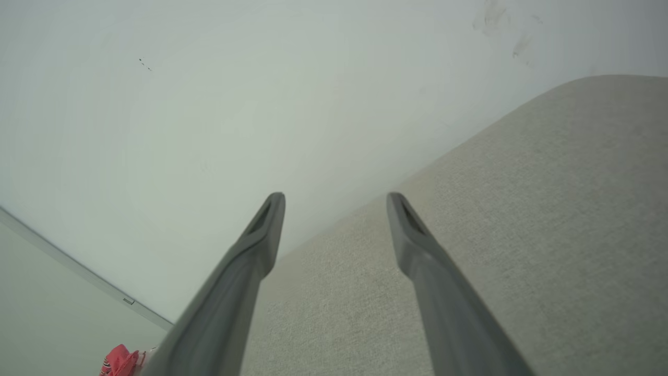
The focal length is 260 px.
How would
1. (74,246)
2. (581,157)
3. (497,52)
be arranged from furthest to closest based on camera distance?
(74,246) > (497,52) > (581,157)

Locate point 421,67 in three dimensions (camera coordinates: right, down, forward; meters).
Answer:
(0.193, -0.258, 0.549)

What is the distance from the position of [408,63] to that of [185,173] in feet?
2.05

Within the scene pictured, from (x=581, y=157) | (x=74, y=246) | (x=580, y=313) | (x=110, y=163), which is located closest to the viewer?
(x=580, y=313)

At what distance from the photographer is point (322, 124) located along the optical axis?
612mm

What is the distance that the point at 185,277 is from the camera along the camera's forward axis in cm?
85.5

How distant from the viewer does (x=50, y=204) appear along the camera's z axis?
0.76 metres

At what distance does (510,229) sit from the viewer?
0.24m

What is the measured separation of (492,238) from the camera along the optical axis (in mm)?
246

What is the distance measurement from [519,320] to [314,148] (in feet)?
1.73

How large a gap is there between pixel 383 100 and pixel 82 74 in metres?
0.73

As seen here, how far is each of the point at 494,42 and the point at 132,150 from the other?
0.91 m

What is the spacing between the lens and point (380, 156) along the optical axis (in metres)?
0.64

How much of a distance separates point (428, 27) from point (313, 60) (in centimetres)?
25.0

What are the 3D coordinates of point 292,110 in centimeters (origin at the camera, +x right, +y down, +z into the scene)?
(-9.5, -17.8, 60.2)

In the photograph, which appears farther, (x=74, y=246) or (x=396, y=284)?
(x=74, y=246)

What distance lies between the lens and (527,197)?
0.26 m

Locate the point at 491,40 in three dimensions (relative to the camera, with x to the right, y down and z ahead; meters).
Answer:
(0.333, -0.304, 0.520)

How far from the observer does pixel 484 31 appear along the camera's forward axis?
20.26 inches

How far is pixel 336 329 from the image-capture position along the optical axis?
0.932ft

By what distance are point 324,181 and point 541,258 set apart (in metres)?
0.51

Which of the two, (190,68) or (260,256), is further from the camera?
(190,68)
